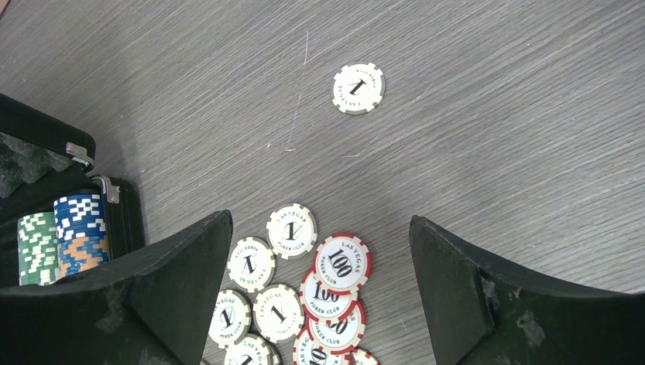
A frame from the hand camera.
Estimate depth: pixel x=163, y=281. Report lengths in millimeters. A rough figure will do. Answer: 90 mm.
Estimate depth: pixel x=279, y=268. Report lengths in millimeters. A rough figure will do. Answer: 240 mm.
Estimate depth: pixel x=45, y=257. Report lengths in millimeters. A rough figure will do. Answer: 263 mm.
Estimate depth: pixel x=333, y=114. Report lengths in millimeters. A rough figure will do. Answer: 244 mm.
